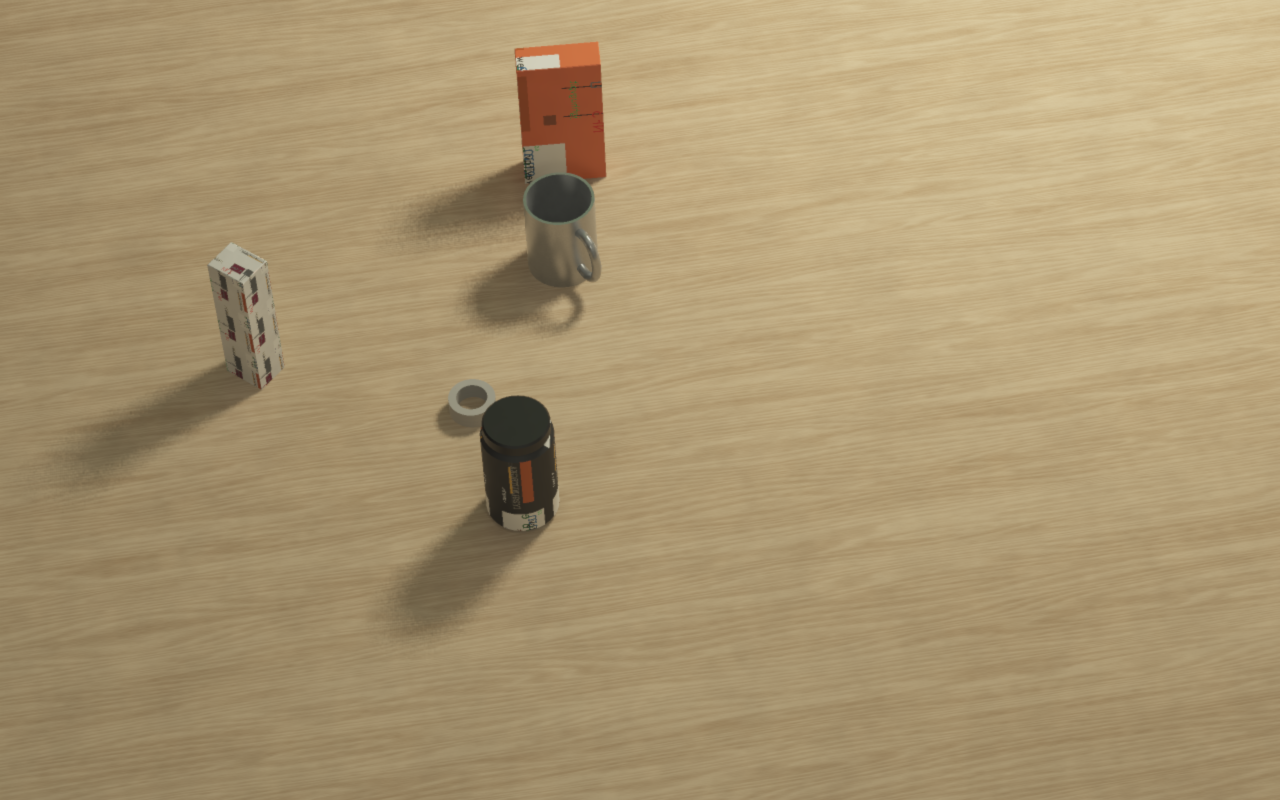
> How far from the camera would you say the jar at (519, 463) is?
3.22m
> Along the viewing direction, how far away is the box at (246, 315)?
3.35m
> Depth estimate for point (379, 18), please.
3.78m
